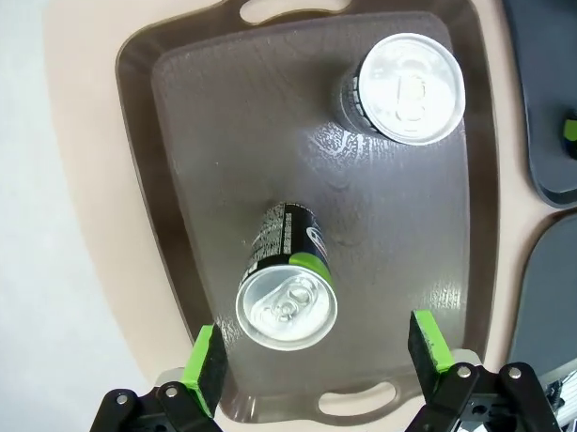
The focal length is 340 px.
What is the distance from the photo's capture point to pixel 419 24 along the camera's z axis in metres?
0.252

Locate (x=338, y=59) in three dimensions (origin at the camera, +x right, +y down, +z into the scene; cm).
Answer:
(4.1, -12.6, 25.3)

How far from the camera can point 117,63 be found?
0.770 feet

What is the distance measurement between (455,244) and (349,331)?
13.8 centimetres

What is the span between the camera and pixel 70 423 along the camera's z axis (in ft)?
1.220

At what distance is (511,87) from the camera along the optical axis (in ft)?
0.897

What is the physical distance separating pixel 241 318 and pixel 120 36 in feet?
0.791

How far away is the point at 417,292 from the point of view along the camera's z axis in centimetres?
32.0

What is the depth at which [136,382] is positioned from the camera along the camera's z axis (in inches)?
13.49

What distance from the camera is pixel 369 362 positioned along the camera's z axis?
0.335 meters

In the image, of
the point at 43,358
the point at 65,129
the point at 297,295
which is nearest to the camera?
the point at 297,295

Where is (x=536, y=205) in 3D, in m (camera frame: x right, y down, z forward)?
(0.280, -0.014, 0.314)

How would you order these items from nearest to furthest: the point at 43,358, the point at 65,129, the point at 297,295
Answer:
the point at 297,295
the point at 65,129
the point at 43,358

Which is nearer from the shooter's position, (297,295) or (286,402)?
(297,295)

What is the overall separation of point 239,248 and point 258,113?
11.4cm

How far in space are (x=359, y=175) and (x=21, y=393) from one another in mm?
564

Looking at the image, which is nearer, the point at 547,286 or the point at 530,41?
the point at 530,41

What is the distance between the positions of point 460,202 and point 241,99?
22.2 cm

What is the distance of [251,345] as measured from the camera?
1.028ft

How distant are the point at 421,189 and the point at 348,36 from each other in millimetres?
148

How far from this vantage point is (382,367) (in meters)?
0.340

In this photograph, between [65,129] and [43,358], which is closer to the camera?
[65,129]

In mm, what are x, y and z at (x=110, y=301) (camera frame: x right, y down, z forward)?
(-178, 85, 302)
